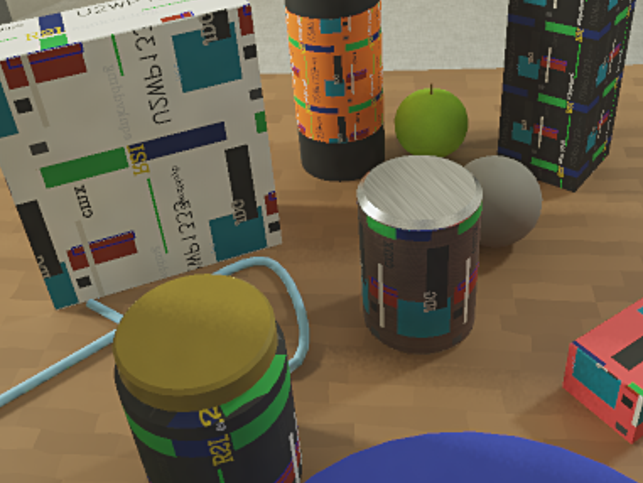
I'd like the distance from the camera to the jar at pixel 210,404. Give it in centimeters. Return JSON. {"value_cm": 33}
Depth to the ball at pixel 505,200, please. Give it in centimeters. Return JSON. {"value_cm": 52}
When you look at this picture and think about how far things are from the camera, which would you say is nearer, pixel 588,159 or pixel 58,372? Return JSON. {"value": "pixel 58,372"}
